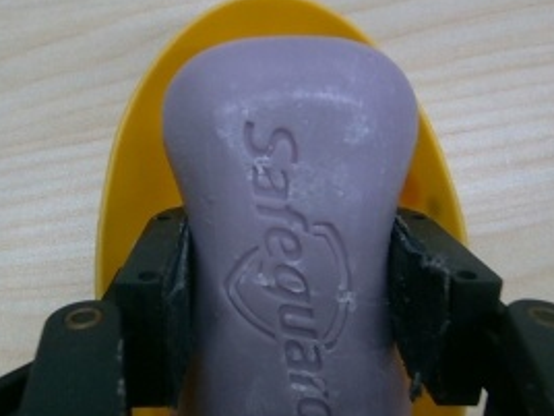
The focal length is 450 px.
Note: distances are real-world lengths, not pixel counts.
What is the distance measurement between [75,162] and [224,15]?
0.08 meters

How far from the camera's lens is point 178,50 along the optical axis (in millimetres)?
106

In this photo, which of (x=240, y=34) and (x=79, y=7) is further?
(x=79, y=7)

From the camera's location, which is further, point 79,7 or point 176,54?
point 79,7

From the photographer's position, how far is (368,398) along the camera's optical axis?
0.08 metres

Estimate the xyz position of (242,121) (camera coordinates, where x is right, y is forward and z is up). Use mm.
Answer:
(-6, 77, 15)

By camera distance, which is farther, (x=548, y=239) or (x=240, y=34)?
(x=548, y=239)

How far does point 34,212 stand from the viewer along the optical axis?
147mm

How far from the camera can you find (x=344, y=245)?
0.08 metres

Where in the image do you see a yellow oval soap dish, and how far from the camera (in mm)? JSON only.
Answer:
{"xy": [135, 181], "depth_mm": 86}

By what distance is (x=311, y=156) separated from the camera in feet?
0.26

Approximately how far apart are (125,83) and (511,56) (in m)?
0.15

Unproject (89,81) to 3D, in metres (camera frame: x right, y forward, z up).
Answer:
(-0.069, 0.160, 0.046)

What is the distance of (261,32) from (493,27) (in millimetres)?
117

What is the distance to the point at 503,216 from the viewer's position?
0.537 feet

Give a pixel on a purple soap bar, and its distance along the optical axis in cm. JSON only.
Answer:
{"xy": [288, 259], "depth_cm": 7.9}

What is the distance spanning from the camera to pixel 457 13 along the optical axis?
0.18m

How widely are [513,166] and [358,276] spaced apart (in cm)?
11.5

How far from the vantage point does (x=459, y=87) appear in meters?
0.17
